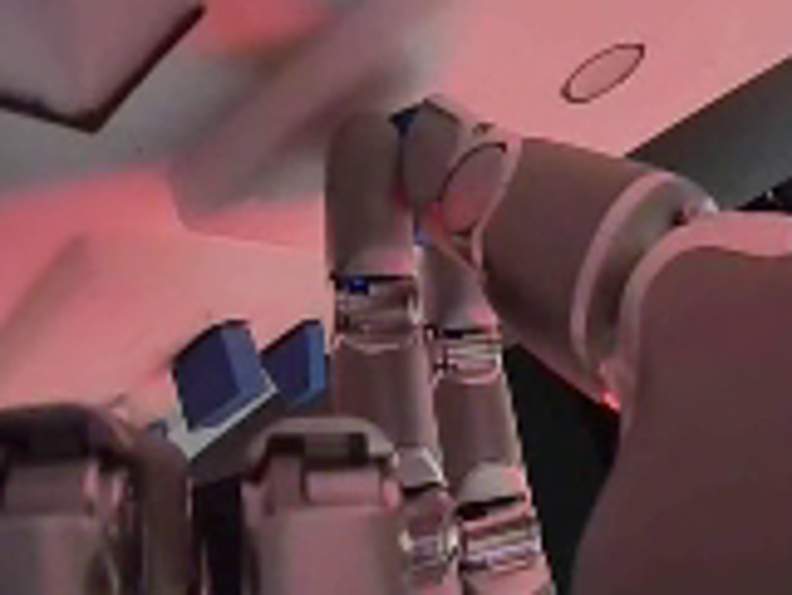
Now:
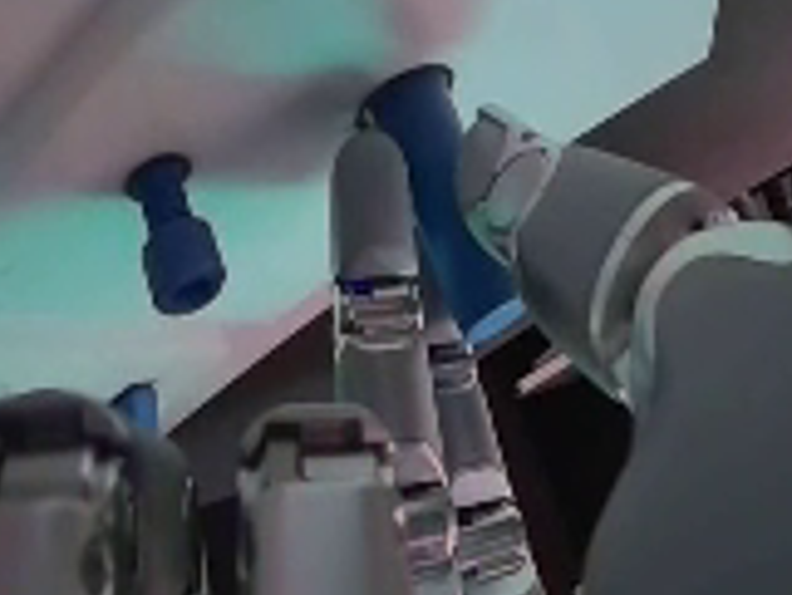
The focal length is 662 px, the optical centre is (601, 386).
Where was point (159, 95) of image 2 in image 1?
[429, 55]
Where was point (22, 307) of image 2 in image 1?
[243, 242]
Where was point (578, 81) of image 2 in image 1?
[713, 62]
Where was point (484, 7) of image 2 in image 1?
out of view
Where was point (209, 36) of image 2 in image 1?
[484, 8]
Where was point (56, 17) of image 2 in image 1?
out of view
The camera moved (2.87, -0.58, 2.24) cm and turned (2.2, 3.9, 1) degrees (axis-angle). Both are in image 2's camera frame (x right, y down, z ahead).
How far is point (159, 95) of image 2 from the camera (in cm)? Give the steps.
In image 1: (429, 55)
Lens distortion: too large to triangulate
Depth ≈ 8.2 cm
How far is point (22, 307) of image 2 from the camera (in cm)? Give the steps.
In image 1: (243, 242)
Lens distortion: too large to triangulate
Depth ≈ 10.0 cm
